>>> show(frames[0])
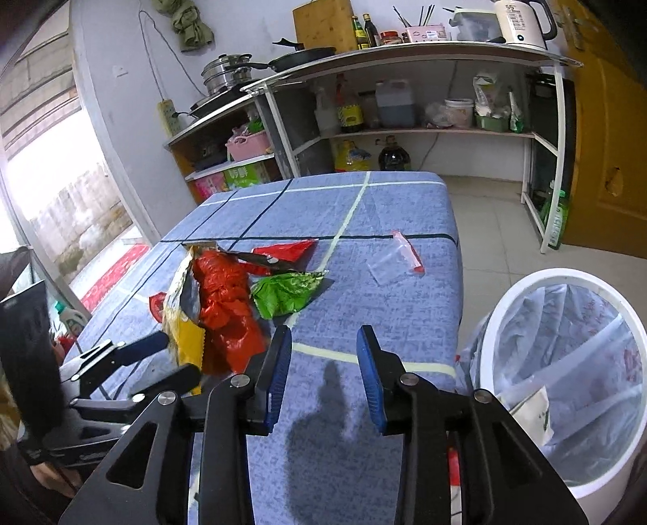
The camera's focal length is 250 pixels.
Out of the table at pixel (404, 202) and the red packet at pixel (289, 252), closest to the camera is the red packet.
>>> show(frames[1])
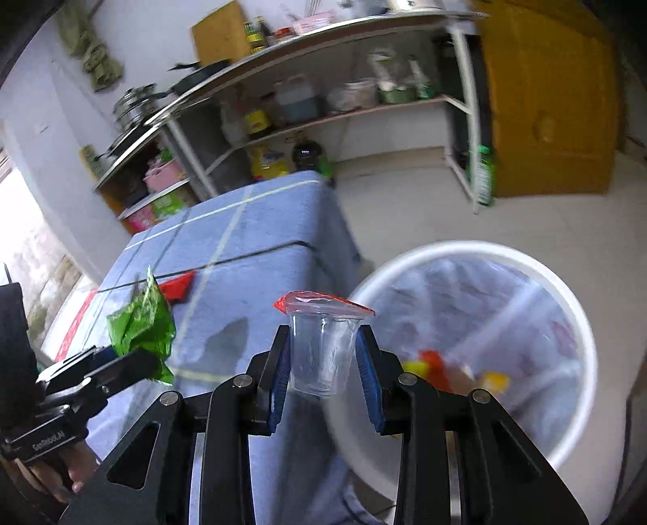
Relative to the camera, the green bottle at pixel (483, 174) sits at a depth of 70.1 cm.
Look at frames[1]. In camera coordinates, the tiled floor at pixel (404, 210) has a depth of 94.2 cm.
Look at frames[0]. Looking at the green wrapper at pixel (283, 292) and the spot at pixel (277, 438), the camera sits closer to the spot at pixel (277, 438).
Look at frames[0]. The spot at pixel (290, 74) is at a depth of 65.2 cm.
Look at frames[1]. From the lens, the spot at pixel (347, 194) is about 115.3 cm away.
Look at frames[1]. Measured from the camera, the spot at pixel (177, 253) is 38.4 cm away.
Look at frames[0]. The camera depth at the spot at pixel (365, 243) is 28.3 cm.
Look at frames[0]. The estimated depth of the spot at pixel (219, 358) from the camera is 19.7 cm.
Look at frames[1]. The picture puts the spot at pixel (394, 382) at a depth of 7.7 cm.
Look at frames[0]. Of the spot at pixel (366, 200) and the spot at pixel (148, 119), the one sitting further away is the spot at pixel (148, 119).
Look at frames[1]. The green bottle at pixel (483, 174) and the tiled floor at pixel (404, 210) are 35.7 cm apart.
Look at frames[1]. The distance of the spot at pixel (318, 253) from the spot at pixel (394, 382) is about 22.0 cm.
